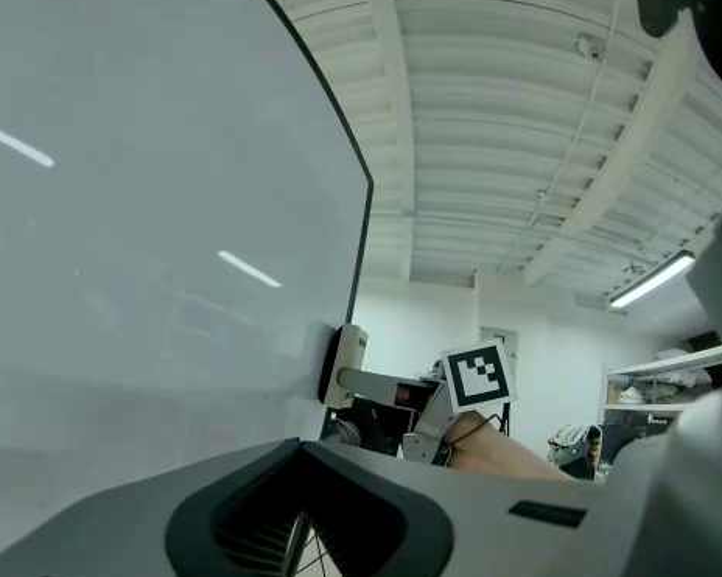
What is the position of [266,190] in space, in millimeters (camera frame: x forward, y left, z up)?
(207, 86, 96)

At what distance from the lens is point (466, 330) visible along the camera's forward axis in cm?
312.4

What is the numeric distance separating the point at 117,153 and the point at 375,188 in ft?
7.57

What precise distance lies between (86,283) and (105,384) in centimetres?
5.8

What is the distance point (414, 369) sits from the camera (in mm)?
2966

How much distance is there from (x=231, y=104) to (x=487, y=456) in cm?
42.6

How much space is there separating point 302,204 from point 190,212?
5.78 inches

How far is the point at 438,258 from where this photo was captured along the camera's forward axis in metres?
3.25

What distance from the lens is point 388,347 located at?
10.263 ft

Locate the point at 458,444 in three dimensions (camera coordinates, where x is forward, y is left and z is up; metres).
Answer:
(0.226, -0.114, -0.165)

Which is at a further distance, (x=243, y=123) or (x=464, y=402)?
(x=464, y=402)

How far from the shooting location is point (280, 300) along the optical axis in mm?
229

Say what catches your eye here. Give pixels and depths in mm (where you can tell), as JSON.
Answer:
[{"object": "eraser", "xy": [347, 360], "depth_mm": 306}, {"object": "board", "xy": [45, 237]}]

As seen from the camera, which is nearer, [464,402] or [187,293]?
[187,293]

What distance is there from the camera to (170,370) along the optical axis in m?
0.12

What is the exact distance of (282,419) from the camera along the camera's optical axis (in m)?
0.23

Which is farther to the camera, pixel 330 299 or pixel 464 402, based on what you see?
pixel 330 299

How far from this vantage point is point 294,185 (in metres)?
0.25
